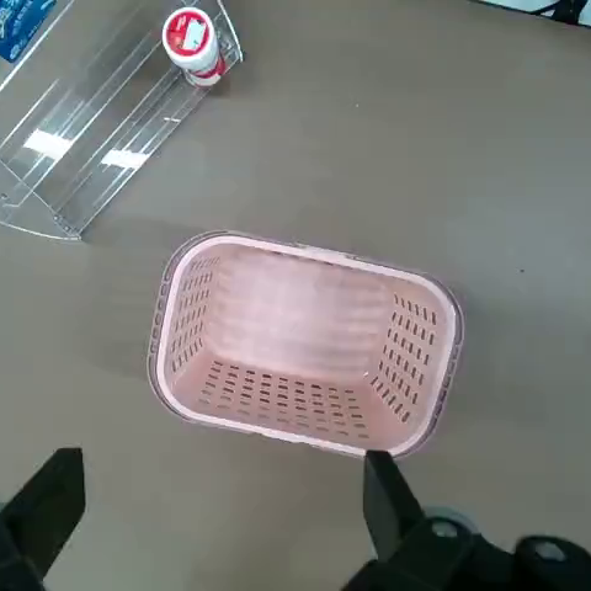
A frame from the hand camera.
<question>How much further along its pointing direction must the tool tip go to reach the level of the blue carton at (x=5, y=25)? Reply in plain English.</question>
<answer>0.255m ahead.</answer>
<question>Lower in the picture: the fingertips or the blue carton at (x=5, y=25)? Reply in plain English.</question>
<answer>In the picture, the fingertips appear lower than the blue carton at (x=5, y=25).</answer>
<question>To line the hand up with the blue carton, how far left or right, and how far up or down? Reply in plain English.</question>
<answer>0.195m to the left and 0.244m up.</answer>
